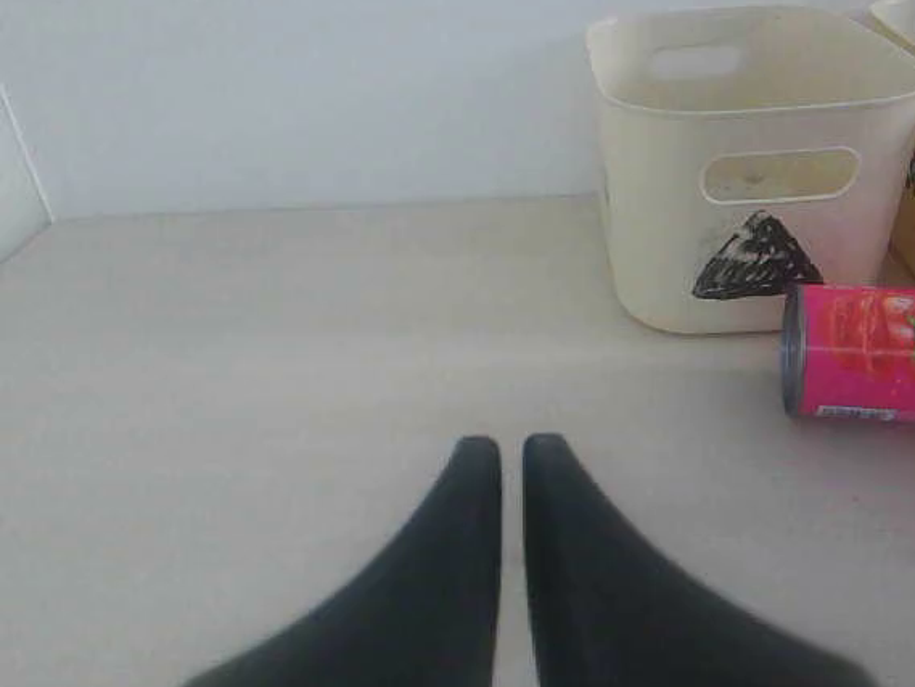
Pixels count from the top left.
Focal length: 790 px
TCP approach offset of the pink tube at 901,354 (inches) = 9.0
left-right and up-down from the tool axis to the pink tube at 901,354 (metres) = right by 0.174 / down by 0.075
